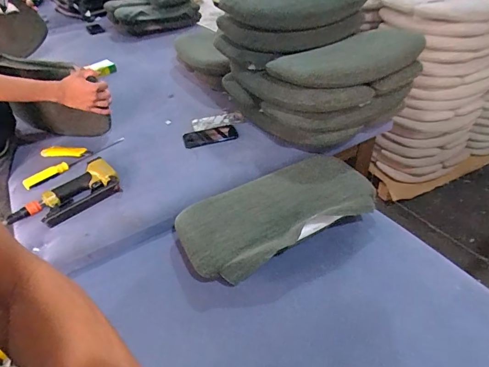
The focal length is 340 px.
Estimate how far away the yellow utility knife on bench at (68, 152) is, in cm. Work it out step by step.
Edge pixels: (40, 151), (90, 152)
Physical span parallel to the image plane ≈ 14.9 cm
Apparent span = √((90 − 40)² + (152 − 151)²) = 50 px
Distance from the camera = focal length × physical span / apparent span = 340 × 14.9 / 50 = 101.3 cm
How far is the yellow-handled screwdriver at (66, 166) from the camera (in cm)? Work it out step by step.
Edge pixels: (24, 187), (123, 137)
Physical span parallel to the image plane ≈ 32.2 cm
Apparent span = √((123 − 24)² + (187 − 137)²) = 111 px
Distance from the camera = focal length × physical span / apparent span = 340 × 32.2 / 111 = 98.6 cm
